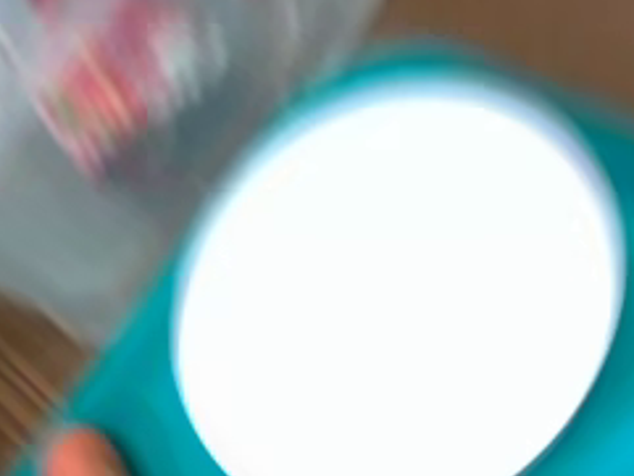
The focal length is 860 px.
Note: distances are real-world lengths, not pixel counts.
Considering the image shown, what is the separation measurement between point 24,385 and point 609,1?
248mm

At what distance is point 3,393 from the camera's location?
1.066ft

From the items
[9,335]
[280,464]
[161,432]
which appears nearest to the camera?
[280,464]

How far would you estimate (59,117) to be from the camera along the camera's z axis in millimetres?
253

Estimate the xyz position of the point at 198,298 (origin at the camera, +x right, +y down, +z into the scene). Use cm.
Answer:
(-3.4, 1.8, 24.6)

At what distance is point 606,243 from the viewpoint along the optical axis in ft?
0.665

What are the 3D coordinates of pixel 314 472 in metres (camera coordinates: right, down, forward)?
(-0.001, 0.063, 0.227)

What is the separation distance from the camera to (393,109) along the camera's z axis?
0.825ft

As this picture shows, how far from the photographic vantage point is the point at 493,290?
252mm

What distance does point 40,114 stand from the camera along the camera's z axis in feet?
0.804

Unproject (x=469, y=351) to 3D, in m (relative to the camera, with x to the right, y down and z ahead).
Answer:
(0.044, 0.033, 0.248)

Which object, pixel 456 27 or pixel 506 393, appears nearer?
pixel 506 393

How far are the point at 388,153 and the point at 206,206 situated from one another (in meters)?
0.075

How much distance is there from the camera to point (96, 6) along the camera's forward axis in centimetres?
24.1

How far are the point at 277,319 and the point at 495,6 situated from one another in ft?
0.439

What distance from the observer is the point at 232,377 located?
24.3 centimetres

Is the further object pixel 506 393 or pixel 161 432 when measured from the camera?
pixel 161 432

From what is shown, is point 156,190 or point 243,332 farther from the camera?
point 156,190

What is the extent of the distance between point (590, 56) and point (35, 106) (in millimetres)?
172

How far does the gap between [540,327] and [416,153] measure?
0.063 m

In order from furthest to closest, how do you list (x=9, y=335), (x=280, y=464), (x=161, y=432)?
1. (x=9, y=335)
2. (x=161, y=432)
3. (x=280, y=464)

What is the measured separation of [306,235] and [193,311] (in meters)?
0.047

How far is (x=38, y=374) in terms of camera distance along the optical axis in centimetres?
32.2
